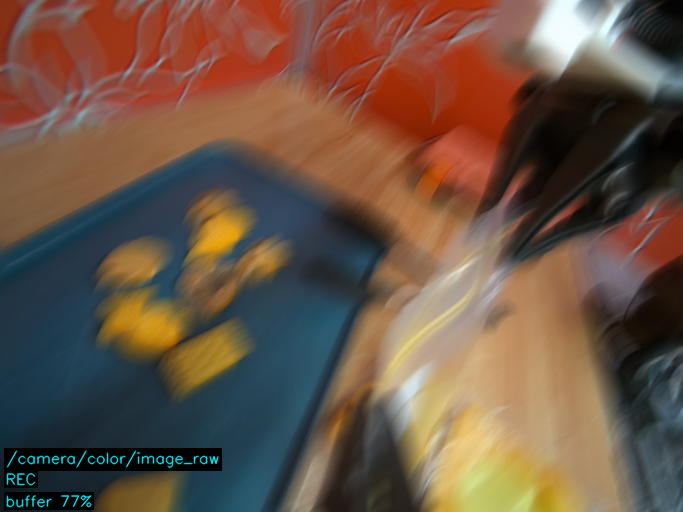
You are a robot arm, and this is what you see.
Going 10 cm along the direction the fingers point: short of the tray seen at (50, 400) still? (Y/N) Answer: N
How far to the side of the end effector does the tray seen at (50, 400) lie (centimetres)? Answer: left by 20.7 cm
